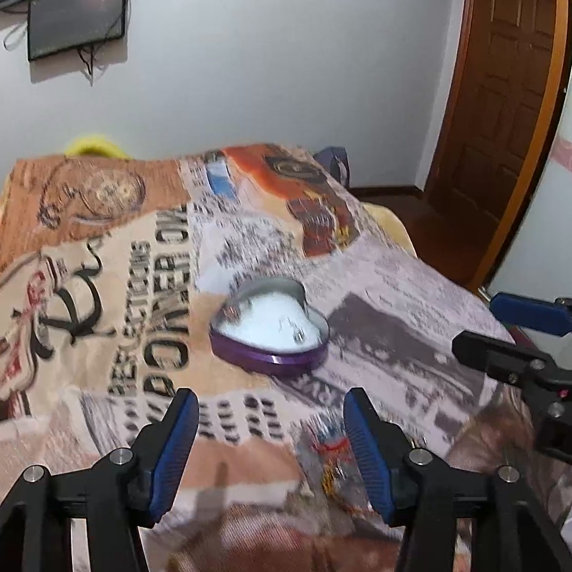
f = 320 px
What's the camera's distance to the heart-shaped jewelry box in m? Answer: 0.276
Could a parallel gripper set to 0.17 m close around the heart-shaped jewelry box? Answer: yes
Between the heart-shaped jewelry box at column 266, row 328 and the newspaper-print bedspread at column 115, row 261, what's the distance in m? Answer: 0.191
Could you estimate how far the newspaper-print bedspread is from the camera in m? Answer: 0.321
